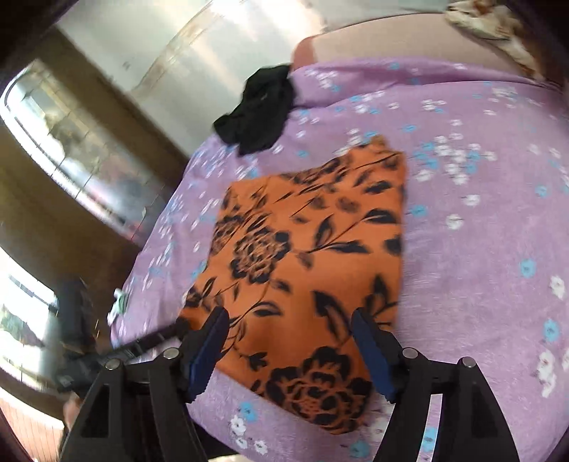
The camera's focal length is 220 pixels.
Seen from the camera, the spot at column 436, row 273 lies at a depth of 17 centimetres.
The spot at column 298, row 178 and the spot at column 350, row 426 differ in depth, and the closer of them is the spot at column 350, row 426.
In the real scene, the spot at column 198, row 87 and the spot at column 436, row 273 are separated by 117 centimetres, point to point.
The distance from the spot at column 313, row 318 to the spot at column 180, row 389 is 11 centimetres.
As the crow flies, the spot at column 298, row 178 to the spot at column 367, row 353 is 23 centimetres.
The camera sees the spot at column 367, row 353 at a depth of 9 centimetres.
